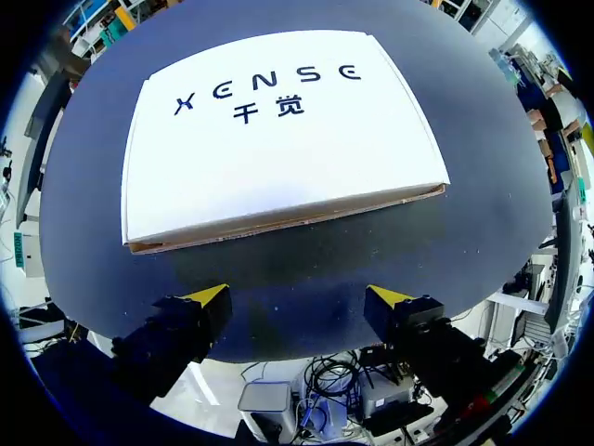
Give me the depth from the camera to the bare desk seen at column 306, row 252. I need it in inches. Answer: 4.9 inches
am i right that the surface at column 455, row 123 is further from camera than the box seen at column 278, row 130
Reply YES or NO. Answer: YES
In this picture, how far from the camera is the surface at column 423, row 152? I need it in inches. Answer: 3.5 inches
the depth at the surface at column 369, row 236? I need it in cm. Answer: 12.4 centimeters
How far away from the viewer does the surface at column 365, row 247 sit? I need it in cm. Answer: 12.4 centimeters
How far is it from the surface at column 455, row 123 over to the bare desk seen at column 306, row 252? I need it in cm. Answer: 19.5 centimeters
